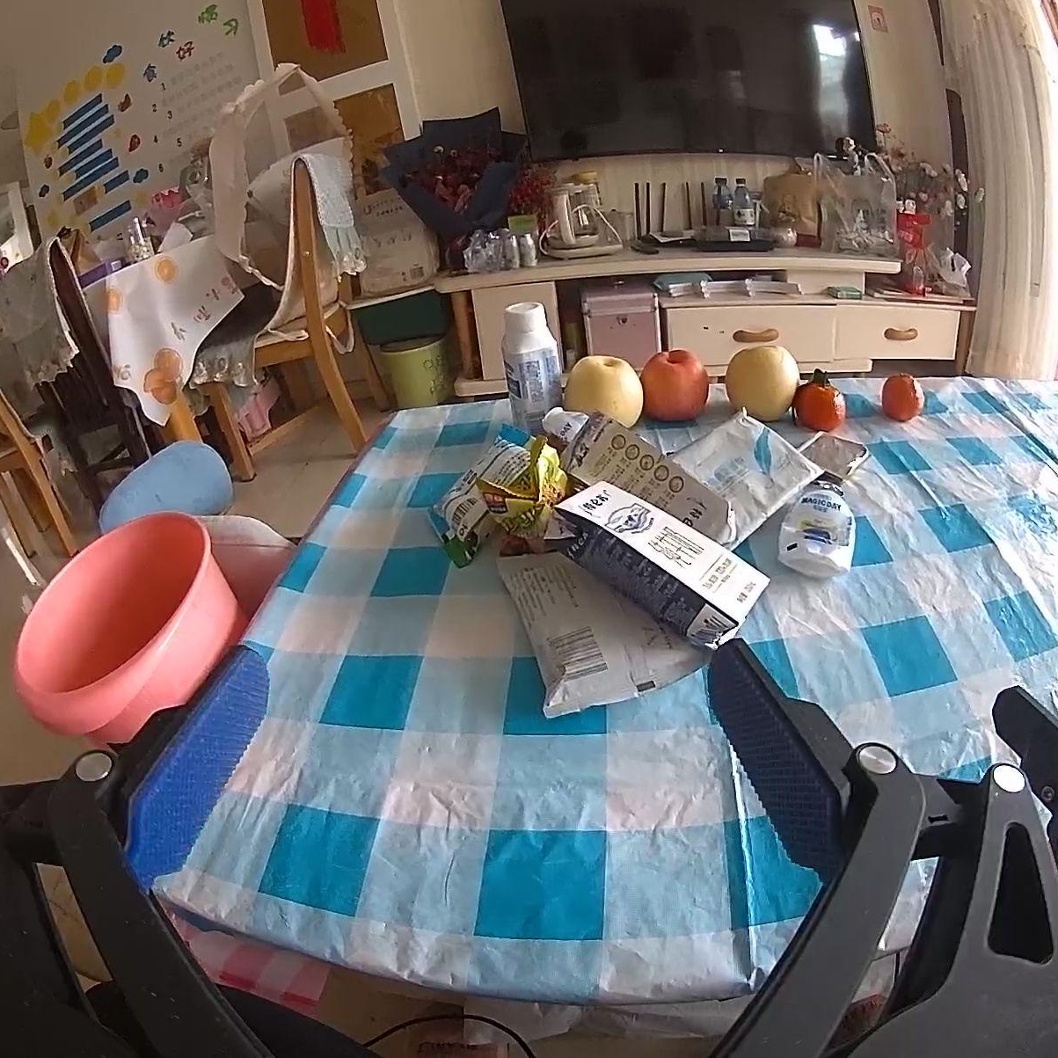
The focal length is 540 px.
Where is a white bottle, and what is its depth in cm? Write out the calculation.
Location: (531, 363)
Edge pixels: (521, 303), (541, 418)
Span in the image = √((541 − 521)² + (418 − 303)²) = 117 px
Real span ≈ 11.6 cm
Depth = focal length × real span ÷ span in the image = 540 × 11.6 ÷ 117 = 53.5 cm
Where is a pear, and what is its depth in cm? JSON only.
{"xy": [762, 380], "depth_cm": 48.3}
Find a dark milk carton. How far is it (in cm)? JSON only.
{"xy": [660, 565], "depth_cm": 28.7}
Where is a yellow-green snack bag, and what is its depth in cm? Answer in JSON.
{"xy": [520, 487], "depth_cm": 36.6}
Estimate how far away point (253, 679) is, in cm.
10.1
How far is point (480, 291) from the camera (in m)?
1.49
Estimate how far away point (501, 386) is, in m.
1.65
